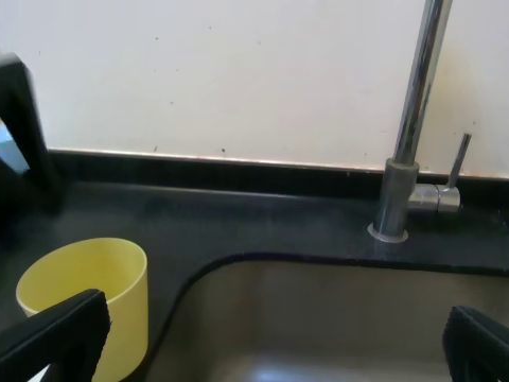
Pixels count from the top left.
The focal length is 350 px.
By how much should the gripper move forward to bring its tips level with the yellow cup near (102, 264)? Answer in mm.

135

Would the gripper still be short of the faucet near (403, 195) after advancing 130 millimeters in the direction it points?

Yes.

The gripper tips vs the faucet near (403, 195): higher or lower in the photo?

Lower.

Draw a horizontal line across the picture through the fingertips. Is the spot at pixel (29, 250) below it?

No.

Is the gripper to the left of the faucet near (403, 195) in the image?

Yes.

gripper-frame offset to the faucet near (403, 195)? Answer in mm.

right: 139, down: 112, forward: 279

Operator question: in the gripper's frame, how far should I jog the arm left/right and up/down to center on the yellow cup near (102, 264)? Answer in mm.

left: 136, down: 96

